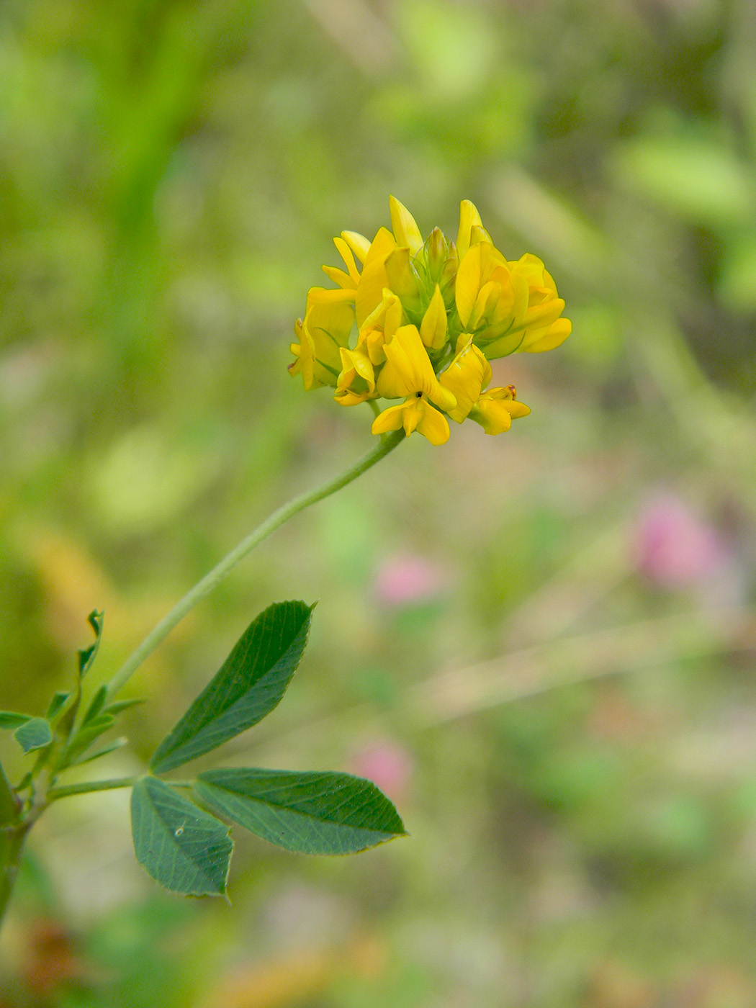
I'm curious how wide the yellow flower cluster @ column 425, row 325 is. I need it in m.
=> 0.022m
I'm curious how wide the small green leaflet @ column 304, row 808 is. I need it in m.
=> 0.006m
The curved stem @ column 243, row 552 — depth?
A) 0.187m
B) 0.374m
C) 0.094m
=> C)
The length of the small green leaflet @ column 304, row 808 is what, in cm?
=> 1.7cm
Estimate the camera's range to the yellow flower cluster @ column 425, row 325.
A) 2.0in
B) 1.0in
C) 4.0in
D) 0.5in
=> C)
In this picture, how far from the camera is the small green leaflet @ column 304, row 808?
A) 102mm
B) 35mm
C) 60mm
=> A)
